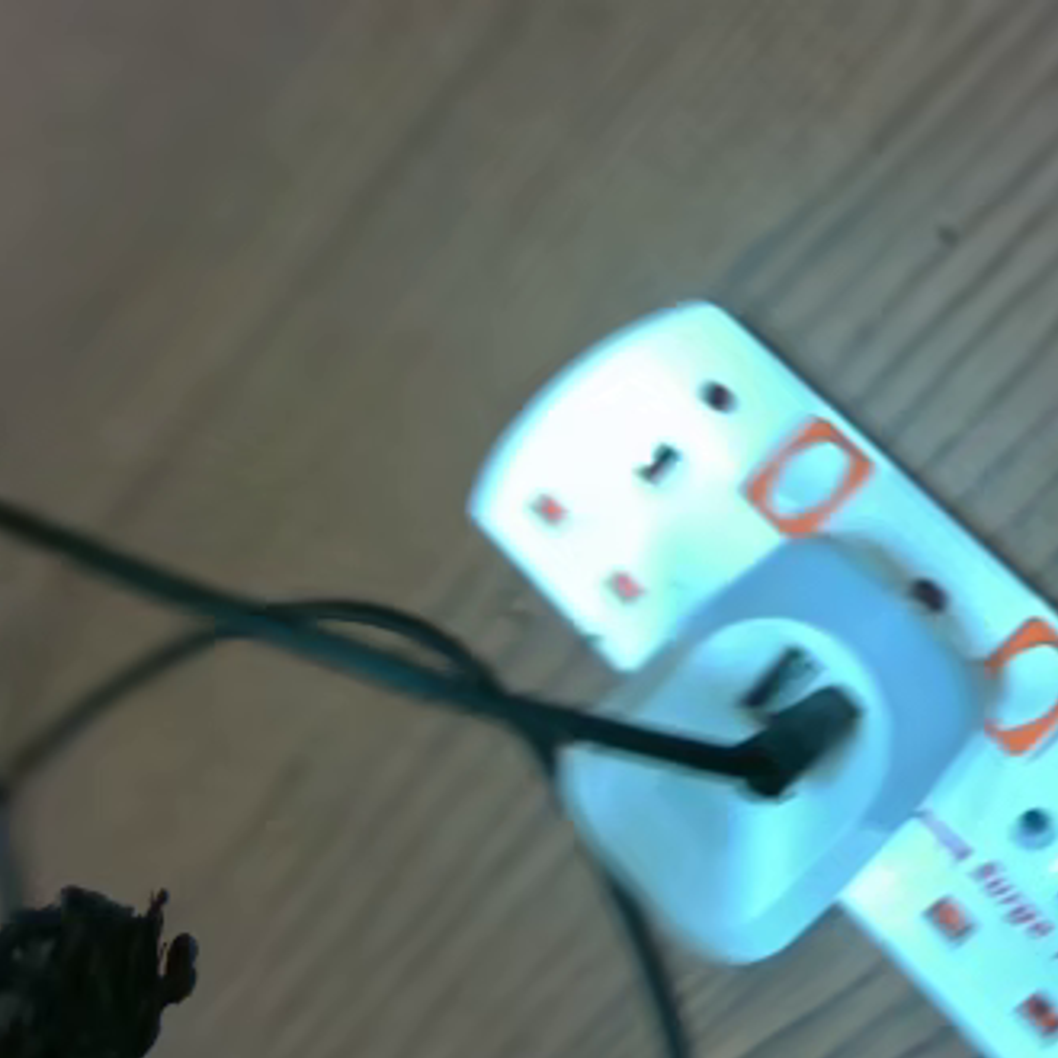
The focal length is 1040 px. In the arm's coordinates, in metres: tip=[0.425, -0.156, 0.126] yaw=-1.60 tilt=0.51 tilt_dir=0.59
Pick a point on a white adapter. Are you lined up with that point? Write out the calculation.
White adapter: pixel (735, 860)
Going straight down, the gripper lands at: (807, 790)
Offset right in the picture ≈ -0.012 m
Offset up in the picture ≈ -0.012 m
Picture right, in the arm's axes = (cos(yaw), sin(yaw)) = (cos(-1.60), sin(-1.60)) = (-0.029, -1.000)
Picture up, in the arm's axes = (-sin(yaw), cos(yaw)) = (1.000, -0.029)
Move = offset right × picture right + offset up × picture up = -0.012 × (-0.029, -1.000) + (-0.012) × (1.000, -0.029) = (-0.012, 0.012) m
Target = tip + move = (0.425, -0.156) + (-0.012, 0.012) = (0.413, -0.144) m
Length of the move = √((-0.012)² + 0.012²) = 0.017 m
Lined up (within 0.02 m)? 0.017 < 0.02, so yes
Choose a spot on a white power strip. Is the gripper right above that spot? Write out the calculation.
White power strip: pixel (681, 460)
Going straight down, the gripper lands at: (807, 790)
Offset right in the picture ≈ -0.031 m
Offset up in the picture ≈ 0.055 m
Picture right, in the arm's axes = (cos(yaw), sin(yaw)) = (cos(-1.60), sin(-1.60)) = (-0.029, -1.000)
Picture up, in the arm's axes = (-sin(yaw), cos(yaw)) = (1.000, -0.029)
Move = offset right × picture right + offset up × picture up = -0.031 × (-0.029, -1.000) + 0.055 × (1.000, -0.029) = (0.056, 0.029) m
Target = tip + move = (0.425, -0.156) + (0.056, 0.029) = (0.481, -0.127) m
Length of the move = √(0.056² + 0.029²) = 0.063 m
Lined up (within 0.02 m)? 0.063 ≥ 0.02, so no
